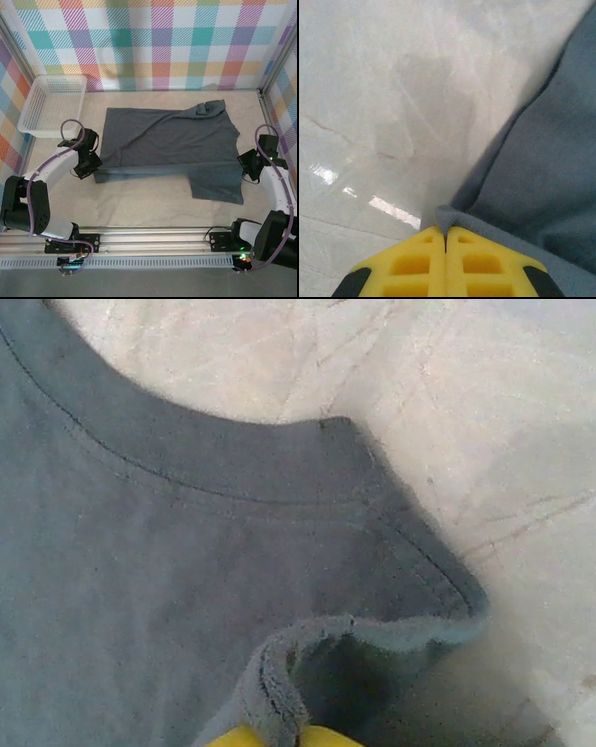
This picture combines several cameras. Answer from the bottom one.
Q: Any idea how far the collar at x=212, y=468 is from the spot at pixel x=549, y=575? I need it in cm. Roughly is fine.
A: 11 cm.
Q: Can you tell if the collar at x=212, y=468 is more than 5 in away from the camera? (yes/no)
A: Yes.
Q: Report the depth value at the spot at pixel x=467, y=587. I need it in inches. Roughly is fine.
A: 6 in.
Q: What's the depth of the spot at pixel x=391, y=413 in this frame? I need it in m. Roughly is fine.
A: 0.16 m.
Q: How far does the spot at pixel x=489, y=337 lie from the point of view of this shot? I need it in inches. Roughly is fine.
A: 6 in.
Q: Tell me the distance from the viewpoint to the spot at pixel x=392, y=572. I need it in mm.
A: 168 mm.
